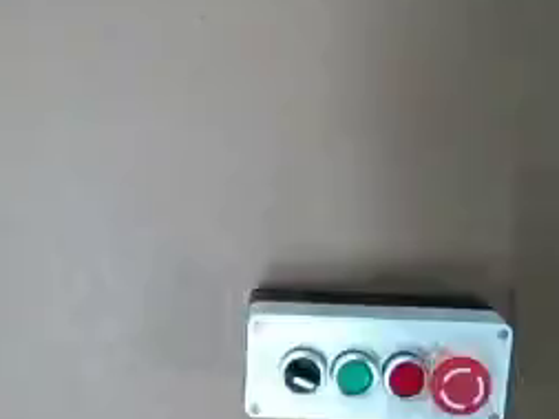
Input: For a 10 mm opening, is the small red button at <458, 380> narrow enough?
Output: no
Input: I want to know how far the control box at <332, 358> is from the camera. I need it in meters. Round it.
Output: ~0.55 m
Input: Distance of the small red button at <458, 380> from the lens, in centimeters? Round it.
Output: ~54 cm
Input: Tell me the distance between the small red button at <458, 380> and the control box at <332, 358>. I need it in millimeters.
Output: ~80 mm
